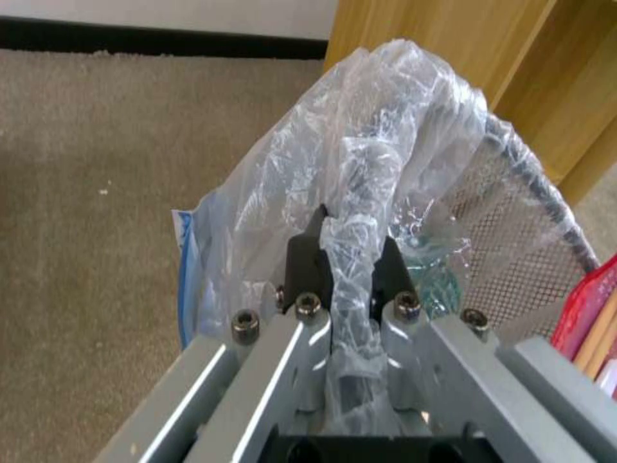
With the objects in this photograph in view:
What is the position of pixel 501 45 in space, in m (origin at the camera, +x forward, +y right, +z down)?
(0.395, 0.245, -0.176)

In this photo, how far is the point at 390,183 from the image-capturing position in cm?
11.0

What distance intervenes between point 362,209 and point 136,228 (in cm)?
48.8

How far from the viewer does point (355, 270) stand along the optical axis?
102 mm

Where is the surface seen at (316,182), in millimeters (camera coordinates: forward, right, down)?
(128, 3, -15)

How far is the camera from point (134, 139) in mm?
602

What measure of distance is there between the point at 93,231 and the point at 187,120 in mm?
277

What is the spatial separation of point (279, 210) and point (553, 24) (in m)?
0.984

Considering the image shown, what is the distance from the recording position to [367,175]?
0.107 meters

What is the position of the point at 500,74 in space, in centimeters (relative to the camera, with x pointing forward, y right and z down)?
(40.0, 24.7, -15.0)

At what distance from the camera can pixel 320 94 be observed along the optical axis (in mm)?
138

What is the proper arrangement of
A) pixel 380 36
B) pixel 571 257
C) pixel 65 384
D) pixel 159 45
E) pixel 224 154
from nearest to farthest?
pixel 571 257, pixel 65 384, pixel 380 36, pixel 224 154, pixel 159 45

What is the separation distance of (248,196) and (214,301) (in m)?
0.039

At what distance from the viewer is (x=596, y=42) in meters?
0.725

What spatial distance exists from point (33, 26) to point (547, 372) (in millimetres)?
914

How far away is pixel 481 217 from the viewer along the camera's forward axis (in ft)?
0.647

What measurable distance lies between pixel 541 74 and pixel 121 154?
101.0 centimetres

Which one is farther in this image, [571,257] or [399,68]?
[571,257]

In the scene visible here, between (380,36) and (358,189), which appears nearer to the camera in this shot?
(358,189)

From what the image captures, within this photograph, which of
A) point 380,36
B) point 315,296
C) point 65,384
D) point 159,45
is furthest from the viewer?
point 159,45

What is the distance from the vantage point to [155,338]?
41.4cm

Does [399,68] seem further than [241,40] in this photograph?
No

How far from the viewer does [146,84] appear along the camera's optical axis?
2.309 ft
